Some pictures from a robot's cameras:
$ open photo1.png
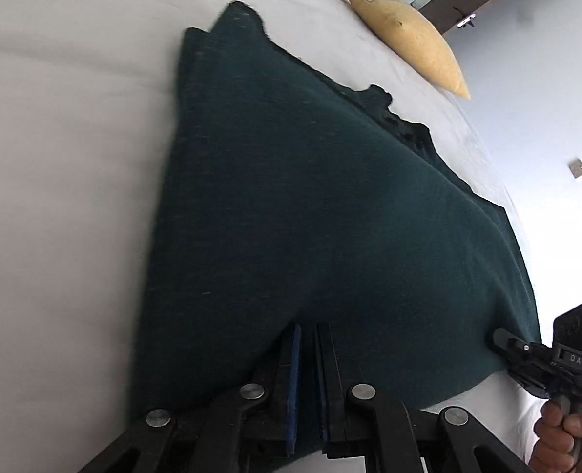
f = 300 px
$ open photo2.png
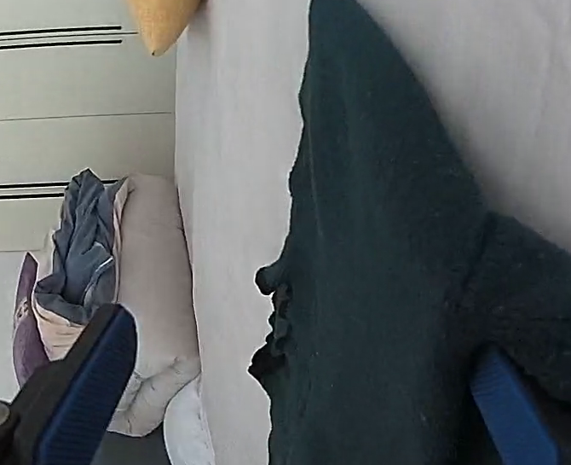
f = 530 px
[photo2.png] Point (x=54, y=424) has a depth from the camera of 77 millimeters.
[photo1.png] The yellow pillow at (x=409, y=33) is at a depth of 583 millimeters.
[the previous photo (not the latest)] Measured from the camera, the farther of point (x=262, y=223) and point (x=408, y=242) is point (x=408, y=242).
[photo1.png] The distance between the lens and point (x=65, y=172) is 93 millimeters.
